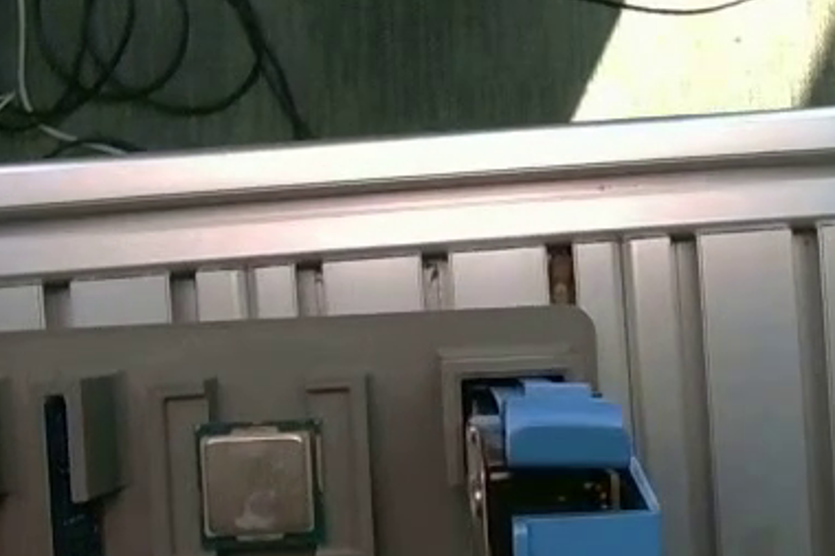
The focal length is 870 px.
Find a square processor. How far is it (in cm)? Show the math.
Pixel: (260, 466)
Edge pixels: (257, 425), (262, 546)
Apparent span = sqrt((262 - 257)^2 + (546 - 425)^2) = 121 px
Physical span: about 3.6 cm
Depth = focal length * physical span / apparent span = 870 * 3.6 / 121 = 25.9 cm
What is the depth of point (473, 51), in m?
1.112
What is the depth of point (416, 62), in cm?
110.9
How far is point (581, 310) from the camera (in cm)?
27.3
